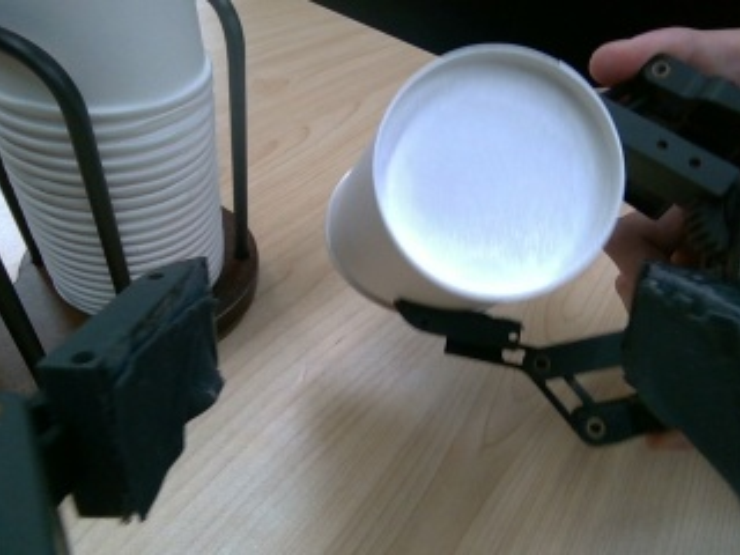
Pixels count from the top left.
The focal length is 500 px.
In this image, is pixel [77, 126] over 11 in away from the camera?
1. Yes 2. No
2
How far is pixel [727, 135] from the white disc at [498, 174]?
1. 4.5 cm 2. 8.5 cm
2
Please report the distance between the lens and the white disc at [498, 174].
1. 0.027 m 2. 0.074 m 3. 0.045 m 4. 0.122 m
4
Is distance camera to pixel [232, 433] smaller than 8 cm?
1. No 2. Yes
1
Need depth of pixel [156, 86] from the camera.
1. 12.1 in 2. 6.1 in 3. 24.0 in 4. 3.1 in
2
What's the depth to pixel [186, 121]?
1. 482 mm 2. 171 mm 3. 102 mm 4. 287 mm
2
